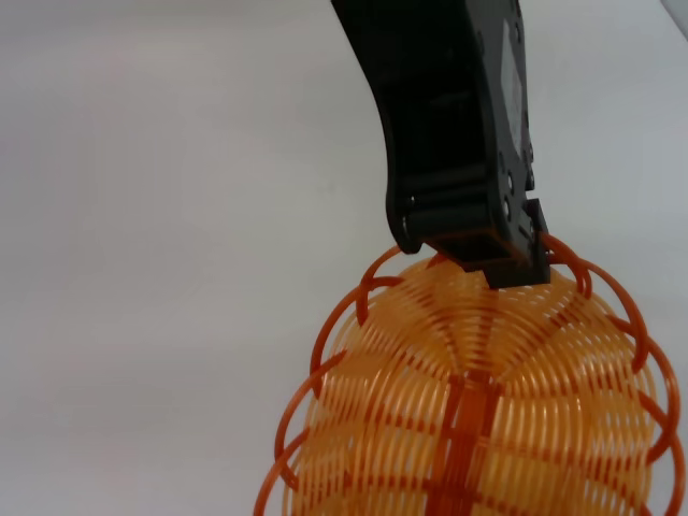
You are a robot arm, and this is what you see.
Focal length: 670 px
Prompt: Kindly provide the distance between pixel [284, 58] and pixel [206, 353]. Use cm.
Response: 16.3cm

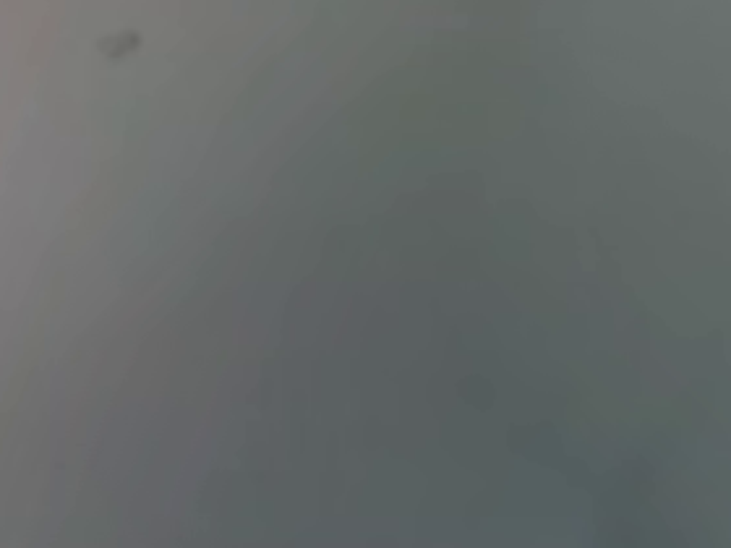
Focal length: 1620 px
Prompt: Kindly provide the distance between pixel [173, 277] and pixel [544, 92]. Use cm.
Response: 6.4cm

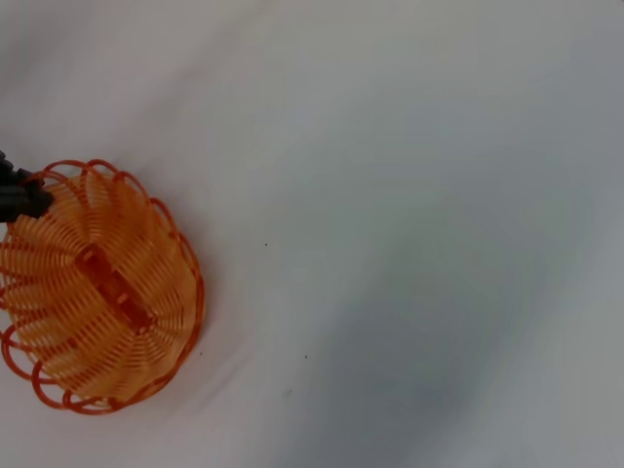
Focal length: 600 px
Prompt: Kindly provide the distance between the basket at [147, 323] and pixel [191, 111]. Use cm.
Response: 15.9cm

